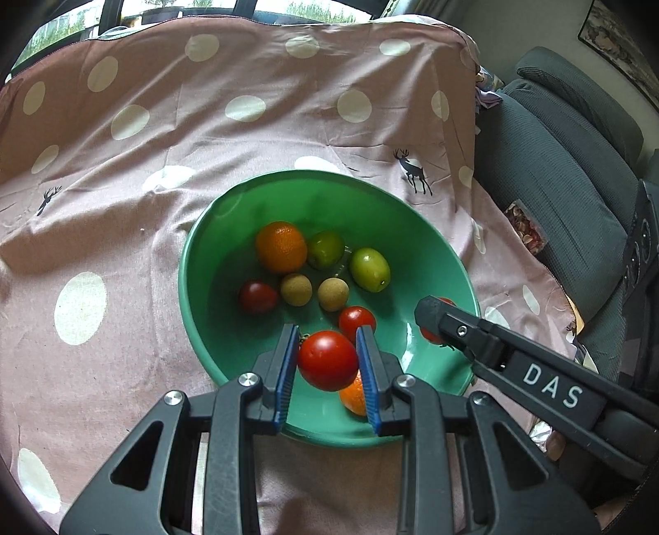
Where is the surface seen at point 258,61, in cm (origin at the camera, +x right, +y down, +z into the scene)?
(-13.5, -39.2, 34.1)

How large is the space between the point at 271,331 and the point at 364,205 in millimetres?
139

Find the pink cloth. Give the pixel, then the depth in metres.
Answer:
(124,206), 0.174 metres

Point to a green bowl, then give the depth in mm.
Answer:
(188, 264), 118 mm

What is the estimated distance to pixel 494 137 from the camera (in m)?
0.503

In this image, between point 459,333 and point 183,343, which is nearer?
point 459,333

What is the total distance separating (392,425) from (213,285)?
0.150m

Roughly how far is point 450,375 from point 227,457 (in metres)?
0.150

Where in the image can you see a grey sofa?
(577,173)

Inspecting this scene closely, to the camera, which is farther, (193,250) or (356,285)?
(356,285)

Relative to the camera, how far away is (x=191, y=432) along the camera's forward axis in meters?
0.062

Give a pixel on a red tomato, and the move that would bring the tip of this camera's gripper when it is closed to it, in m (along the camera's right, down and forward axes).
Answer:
(328,364), offset (0.000, 0.006, -0.027)

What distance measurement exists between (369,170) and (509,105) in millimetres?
591

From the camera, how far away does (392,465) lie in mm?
148

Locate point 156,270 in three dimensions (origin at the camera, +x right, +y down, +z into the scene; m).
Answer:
(-0.137, 0.000, 0.166)

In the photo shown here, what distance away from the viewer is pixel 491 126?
1.681 feet

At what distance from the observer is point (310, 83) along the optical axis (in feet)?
1.256

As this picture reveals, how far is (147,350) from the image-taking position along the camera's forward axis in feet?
0.458

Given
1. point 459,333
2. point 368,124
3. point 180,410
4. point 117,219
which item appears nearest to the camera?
point 180,410

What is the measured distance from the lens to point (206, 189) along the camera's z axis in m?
0.248

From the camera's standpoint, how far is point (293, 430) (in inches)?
3.49
